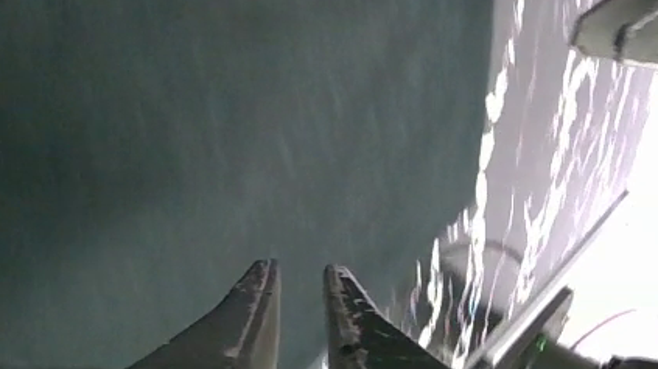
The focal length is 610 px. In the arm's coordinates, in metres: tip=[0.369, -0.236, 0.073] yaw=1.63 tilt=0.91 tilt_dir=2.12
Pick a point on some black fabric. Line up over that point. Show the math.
Black fabric: pixel (176, 73)
Where the gripper would land: (147, 198)
Gap right in the image ≈ 0.013 m
Gap up in the image ≈ 0.036 m
Image right, in the arm's axes = (cos(yaw), sin(yaw)) = (cos(1.63), sin(1.63)) = (-0.059, 0.998)
Image up, in the arm's axes = (-sin(yaw), cos(yaw)) = (-0.998, -0.059)
Move = gap right · image right + gap up · image up = 0.013 · (-0.059, 0.998) + 0.036 · (-0.998, -0.059) = (-0.037, 0.011) m
Goal = tip + move = (0.369, -0.236) + (-0.037, 0.011) = (0.332, -0.225) m
Length of the move = √((-0.037)² + 0.011²) = 0.039 m
Lined up already (within 0.02 m)? 0.039 ≥ 0.02, so no
